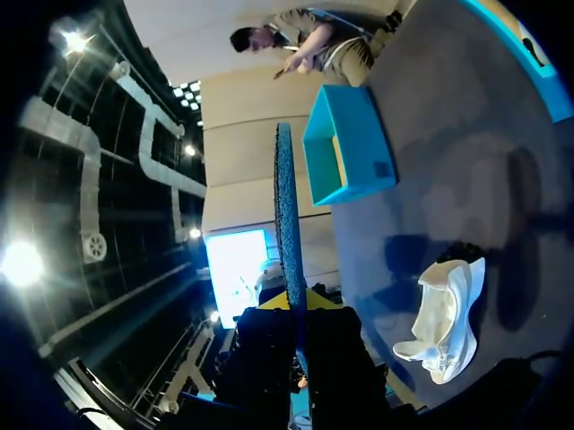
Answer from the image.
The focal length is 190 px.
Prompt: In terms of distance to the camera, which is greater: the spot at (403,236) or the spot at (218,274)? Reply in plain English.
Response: Probably the spot at (218,274).

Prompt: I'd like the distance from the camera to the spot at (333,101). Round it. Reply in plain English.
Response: The spot at (333,101) sits about 0.4m away.

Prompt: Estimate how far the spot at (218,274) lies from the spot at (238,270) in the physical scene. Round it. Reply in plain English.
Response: That's roughly 0.2m.

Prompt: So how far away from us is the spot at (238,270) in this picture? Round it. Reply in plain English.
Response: Maybe 1.8m.

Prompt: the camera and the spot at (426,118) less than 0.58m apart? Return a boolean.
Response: True

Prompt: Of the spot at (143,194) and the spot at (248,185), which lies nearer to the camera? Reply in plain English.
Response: The spot at (248,185), I think.

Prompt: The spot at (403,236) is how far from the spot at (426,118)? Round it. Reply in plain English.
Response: I'd say 0.3m.

